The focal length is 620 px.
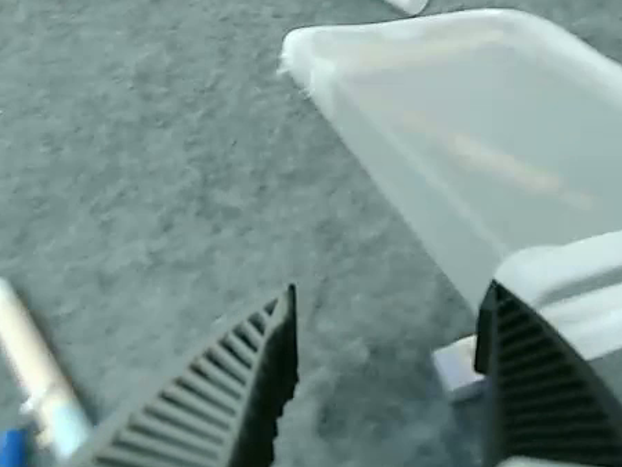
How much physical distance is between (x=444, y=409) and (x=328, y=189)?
9.8 centimetres

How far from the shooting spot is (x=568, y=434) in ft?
0.26

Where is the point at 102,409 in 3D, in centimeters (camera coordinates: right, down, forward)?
(-7.1, 6.0, 22.5)

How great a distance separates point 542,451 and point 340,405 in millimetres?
141

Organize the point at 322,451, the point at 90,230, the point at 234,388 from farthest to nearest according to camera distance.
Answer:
1. the point at 90,230
2. the point at 322,451
3. the point at 234,388

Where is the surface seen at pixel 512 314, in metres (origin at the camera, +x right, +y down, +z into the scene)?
(0.035, 0.014, 0.107)

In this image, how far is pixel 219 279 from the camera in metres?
0.24

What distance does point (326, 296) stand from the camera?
0.23 metres

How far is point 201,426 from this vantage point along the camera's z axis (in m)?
0.09

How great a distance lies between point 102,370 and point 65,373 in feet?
0.04

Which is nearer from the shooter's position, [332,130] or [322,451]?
[322,451]

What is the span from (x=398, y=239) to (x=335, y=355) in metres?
0.05

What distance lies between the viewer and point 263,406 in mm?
101

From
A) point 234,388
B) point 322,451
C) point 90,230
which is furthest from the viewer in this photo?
point 90,230

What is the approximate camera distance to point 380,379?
21.5 centimetres

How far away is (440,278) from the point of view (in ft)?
0.75

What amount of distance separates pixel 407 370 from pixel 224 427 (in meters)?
0.13

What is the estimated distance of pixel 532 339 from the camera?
99mm

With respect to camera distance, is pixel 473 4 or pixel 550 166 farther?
pixel 473 4

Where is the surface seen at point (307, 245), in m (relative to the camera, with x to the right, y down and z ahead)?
(-0.001, 0.005, 0.245)

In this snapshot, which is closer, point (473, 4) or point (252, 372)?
point (252, 372)

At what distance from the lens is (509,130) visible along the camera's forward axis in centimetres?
21.4
